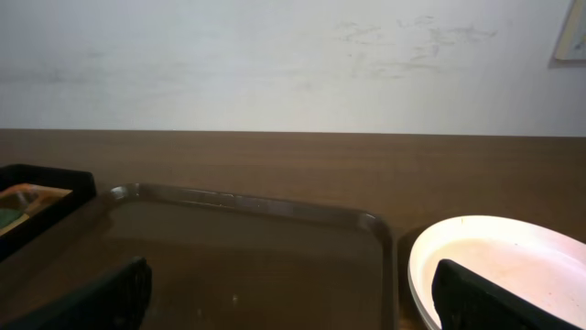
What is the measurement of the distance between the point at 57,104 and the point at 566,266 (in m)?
0.955

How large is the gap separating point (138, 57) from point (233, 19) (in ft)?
0.734

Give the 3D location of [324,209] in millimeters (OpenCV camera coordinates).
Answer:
(45, 60, 391)

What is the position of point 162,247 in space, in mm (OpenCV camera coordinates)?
(-153, 100, 355)

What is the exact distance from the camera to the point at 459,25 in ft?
1.694

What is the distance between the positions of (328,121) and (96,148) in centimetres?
49.6

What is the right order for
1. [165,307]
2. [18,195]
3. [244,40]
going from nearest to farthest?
1. [165,307]
2. [18,195]
3. [244,40]

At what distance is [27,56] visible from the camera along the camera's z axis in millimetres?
653

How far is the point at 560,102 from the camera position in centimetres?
55.2

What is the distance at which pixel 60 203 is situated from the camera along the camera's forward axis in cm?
38.8

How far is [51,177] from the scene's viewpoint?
0.449 metres

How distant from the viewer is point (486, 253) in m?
0.319

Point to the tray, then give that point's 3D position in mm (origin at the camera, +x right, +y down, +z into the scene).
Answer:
(247, 247), at (-50, 98, 348)

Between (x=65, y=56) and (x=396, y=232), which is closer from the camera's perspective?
(x=396, y=232)

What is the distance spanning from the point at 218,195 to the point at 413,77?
0.424 meters

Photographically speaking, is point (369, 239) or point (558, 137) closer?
point (369, 239)

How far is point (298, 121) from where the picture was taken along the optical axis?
641mm

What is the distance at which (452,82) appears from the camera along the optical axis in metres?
0.562
